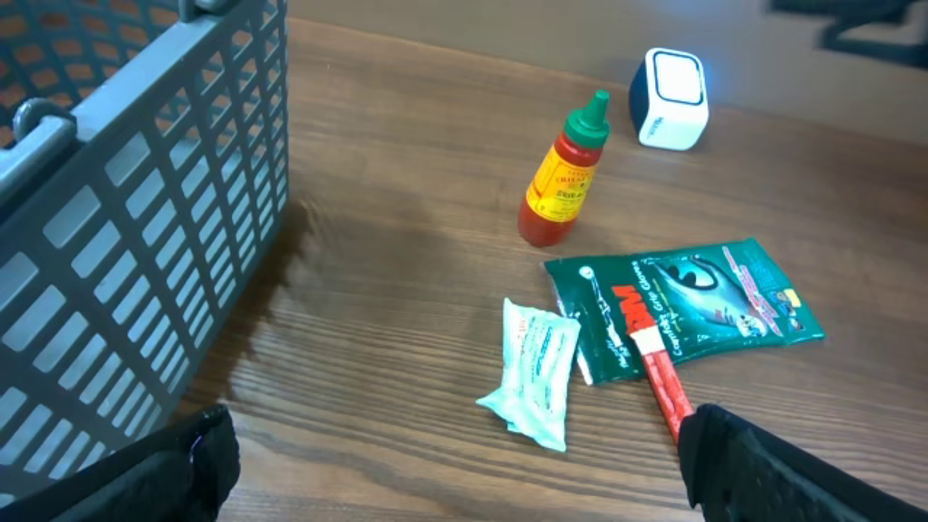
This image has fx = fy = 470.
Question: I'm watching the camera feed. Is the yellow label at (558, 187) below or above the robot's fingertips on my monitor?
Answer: Above

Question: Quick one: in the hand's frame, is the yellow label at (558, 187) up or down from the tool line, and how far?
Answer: Down 0.066 metres

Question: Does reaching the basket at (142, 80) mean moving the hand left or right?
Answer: Left

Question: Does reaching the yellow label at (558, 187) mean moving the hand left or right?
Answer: Right

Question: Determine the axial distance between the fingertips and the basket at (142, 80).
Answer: Approximately 0.130 metres

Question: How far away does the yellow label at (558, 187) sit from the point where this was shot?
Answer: Approximately 0.462 metres

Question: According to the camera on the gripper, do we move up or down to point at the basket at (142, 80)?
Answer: Up

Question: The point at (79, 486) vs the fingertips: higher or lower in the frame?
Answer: Lower

